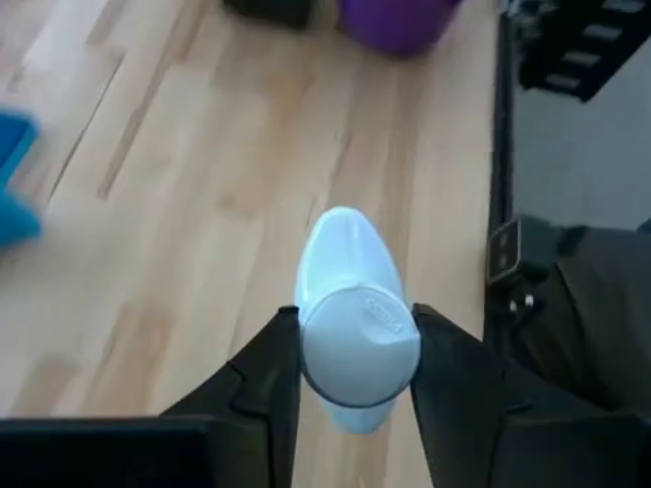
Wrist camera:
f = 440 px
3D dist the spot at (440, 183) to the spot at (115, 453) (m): 0.39
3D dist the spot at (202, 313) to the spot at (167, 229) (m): 0.08
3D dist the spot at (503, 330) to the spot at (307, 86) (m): 0.28
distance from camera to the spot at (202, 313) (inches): 13
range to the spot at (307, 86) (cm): 43
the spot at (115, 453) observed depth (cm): 4
